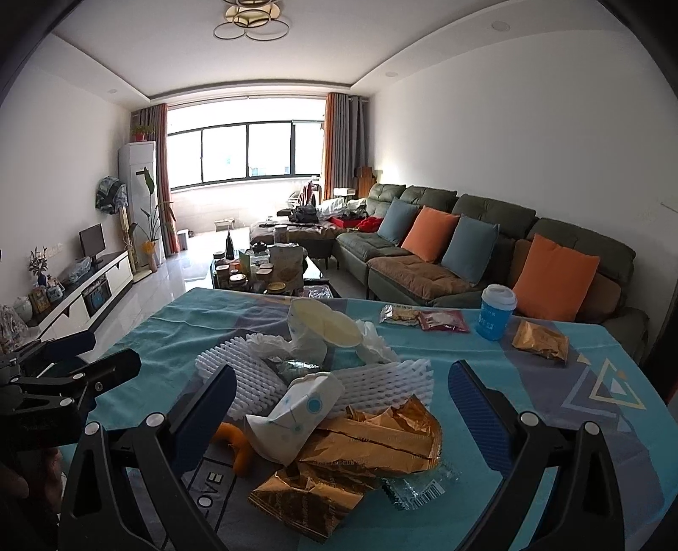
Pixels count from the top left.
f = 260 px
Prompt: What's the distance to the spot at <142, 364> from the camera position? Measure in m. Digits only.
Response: 0.27

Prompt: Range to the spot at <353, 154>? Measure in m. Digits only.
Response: 3.53

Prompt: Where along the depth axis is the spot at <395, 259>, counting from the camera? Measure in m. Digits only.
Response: 1.77

